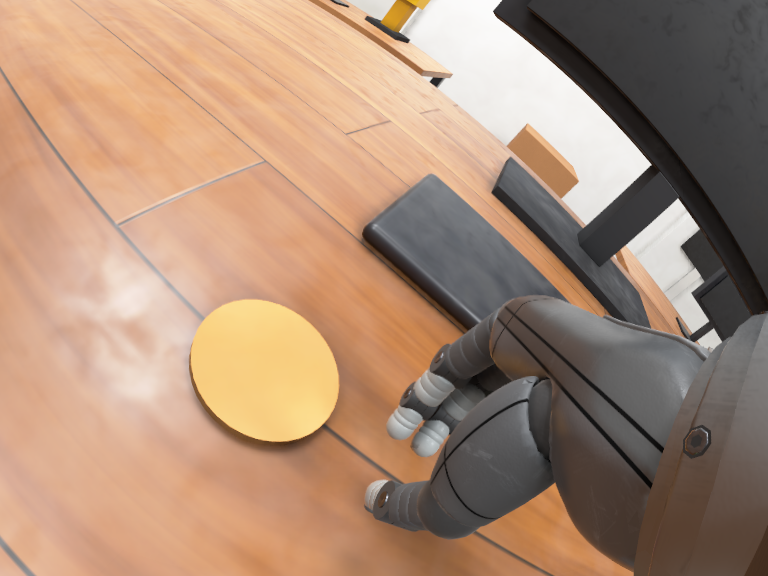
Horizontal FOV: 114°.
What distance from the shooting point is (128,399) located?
13.2cm

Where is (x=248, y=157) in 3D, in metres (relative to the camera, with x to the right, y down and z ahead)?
(-0.105, -0.101, 0.275)

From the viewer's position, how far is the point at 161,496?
4.60 inches

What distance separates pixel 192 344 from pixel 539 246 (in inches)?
19.79

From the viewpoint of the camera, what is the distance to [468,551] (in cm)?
17.4

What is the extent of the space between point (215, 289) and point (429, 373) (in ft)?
0.393

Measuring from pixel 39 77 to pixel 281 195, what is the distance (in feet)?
0.777

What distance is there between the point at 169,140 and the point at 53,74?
0.137 meters

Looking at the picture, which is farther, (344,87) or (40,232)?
(344,87)

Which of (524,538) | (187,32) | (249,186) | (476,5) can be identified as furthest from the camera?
(476,5)

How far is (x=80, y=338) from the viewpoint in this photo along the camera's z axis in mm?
131

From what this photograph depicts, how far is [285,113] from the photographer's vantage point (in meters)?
0.353

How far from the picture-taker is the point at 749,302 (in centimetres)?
52.4

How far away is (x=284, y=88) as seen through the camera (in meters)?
0.390

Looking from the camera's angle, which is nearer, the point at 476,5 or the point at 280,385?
the point at 280,385

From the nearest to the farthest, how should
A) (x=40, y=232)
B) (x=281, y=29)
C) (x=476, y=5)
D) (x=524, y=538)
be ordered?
(x=40, y=232) < (x=524, y=538) < (x=281, y=29) < (x=476, y=5)

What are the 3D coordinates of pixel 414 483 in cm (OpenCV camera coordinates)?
(0.9, 5.7, 10.4)

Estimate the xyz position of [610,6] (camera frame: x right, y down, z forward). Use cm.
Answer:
(34.0, -42.3, 40.3)

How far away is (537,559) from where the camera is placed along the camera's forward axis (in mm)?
192

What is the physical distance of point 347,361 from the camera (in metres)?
0.213

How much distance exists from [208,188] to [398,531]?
0.231 meters

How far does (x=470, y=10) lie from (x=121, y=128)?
2997 millimetres

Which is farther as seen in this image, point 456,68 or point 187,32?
point 456,68
